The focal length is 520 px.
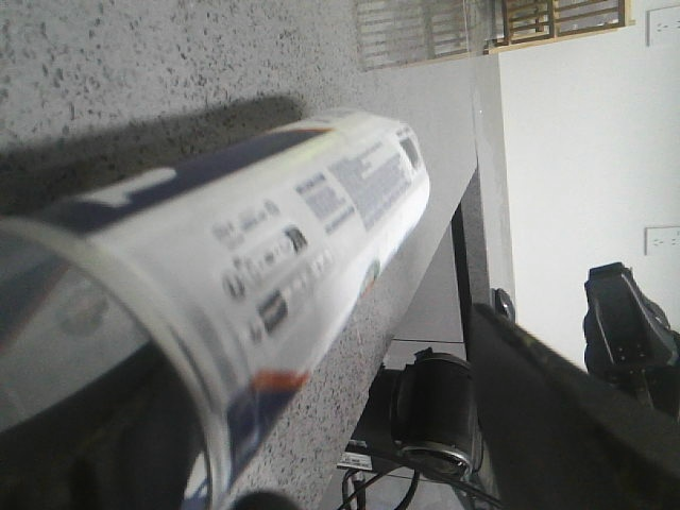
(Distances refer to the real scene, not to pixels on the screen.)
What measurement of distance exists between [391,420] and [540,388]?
40.5 centimetres

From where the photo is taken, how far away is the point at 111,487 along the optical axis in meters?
0.07

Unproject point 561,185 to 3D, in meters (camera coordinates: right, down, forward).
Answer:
(0.642, -0.134, 1.524)

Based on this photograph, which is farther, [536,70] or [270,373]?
[536,70]

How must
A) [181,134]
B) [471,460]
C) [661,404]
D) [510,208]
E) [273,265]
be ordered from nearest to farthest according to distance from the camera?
[273,265] → [181,134] → [661,404] → [471,460] → [510,208]

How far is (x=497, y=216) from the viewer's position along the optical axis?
1246mm

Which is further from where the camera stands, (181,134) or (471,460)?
(471,460)

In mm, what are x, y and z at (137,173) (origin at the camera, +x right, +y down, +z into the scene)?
(-68, -19, 176)

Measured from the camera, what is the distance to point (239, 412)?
12.3cm

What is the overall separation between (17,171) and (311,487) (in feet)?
0.75

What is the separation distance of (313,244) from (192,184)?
0.04m

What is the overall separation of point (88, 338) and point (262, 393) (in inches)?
1.82

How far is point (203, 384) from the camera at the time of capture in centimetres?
11.2

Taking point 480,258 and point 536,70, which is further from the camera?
point 536,70

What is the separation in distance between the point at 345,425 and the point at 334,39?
24.9 centimetres

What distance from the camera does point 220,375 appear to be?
11.7cm

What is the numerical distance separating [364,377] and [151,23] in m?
0.27

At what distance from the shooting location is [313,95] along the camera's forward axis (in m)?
0.31

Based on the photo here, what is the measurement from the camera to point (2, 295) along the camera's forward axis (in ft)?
0.39

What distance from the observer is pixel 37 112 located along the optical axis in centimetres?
14.3

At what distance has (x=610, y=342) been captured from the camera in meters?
0.36

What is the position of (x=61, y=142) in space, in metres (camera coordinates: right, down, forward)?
(-0.080, -0.025, 0.150)

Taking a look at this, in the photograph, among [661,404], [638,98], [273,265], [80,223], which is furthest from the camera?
[638,98]
